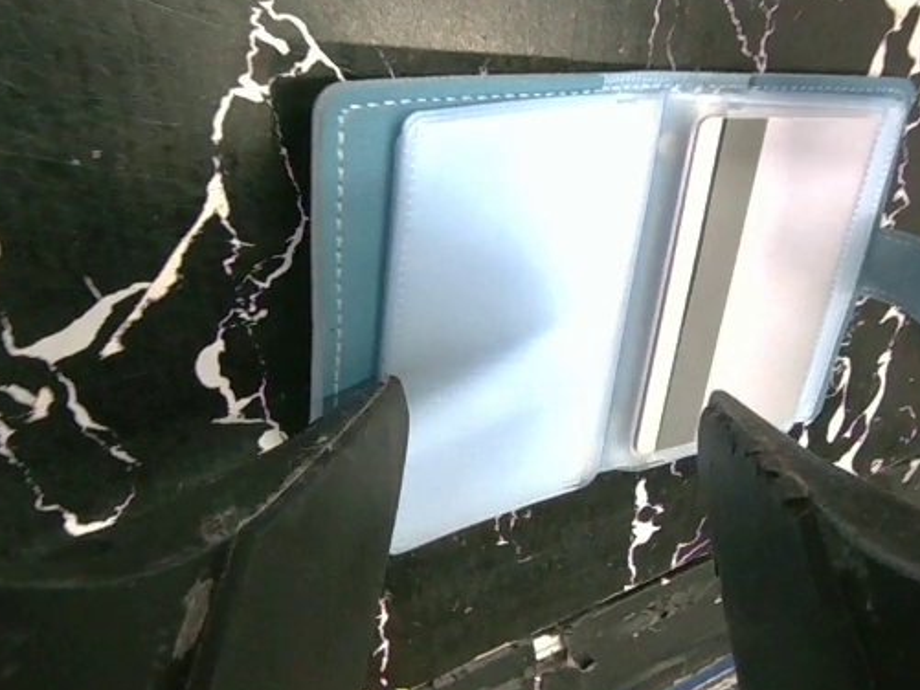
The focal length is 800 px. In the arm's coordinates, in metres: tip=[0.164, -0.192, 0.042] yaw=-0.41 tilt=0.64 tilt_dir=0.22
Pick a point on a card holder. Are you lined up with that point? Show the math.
Card holder: at (597, 235)
Spot straight below the gripper: (499, 354)
Error right in the image ~ 0.024 m
Error up in the image ~ 0.021 m
Image right, in the arm's axes = (cos(yaw), sin(yaw)) = (cos(-0.41), sin(-0.41)) = (0.917, -0.399)
Image up, in the arm's axes = (-sin(yaw), cos(yaw)) = (0.399, 0.917)
Move = error right * image right + error up * image up = 0.024 * (0.917, -0.399) + 0.021 * (0.399, 0.917) = (0.030, 0.010) m
Goal = tip + move = (0.164, -0.192) + (0.030, 0.010) = (0.194, -0.182) m
Length of the move = sqrt(0.030**2 + 0.010**2) = 0.032 m
Lined up (within 0.02 m)? 0.032 >= 0.02, so no
